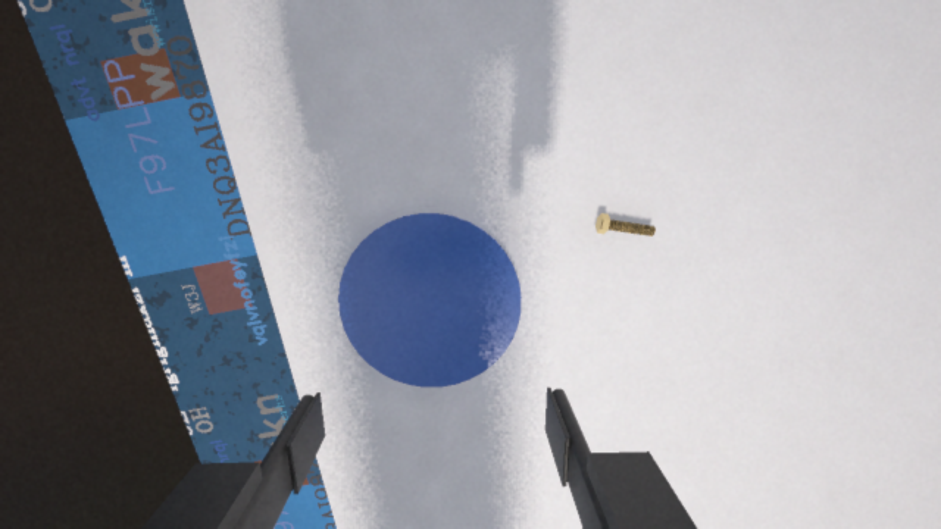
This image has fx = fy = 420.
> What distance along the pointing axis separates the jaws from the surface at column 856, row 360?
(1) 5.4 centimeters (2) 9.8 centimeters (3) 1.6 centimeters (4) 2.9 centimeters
(2)
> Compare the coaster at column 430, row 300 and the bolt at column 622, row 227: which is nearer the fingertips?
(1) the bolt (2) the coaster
(2)
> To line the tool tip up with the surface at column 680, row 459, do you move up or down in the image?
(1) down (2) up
(1)
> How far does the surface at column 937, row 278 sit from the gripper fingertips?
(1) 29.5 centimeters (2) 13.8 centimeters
(1)
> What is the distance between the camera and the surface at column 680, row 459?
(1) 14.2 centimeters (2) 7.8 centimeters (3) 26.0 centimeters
(3)
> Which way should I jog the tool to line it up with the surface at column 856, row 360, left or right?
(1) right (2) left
(1)
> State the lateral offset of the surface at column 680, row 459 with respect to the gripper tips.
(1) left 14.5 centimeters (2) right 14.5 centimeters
(2)
